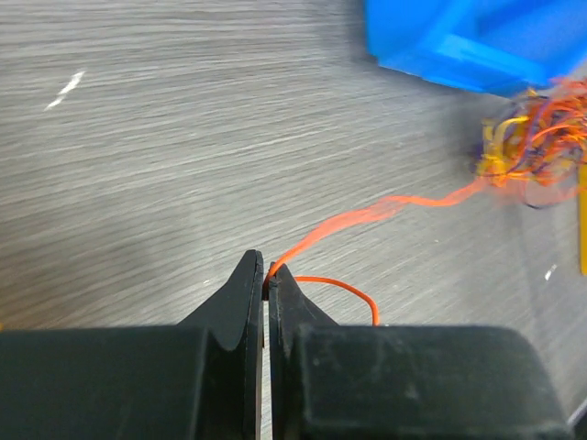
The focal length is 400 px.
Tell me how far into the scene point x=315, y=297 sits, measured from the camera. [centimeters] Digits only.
24.9
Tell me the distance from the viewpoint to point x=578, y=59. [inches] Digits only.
11.3
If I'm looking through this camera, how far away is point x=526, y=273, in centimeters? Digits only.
38.6
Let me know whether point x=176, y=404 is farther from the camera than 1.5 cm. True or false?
True
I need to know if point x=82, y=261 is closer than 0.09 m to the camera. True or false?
False
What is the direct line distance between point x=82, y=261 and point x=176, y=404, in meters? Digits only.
0.165
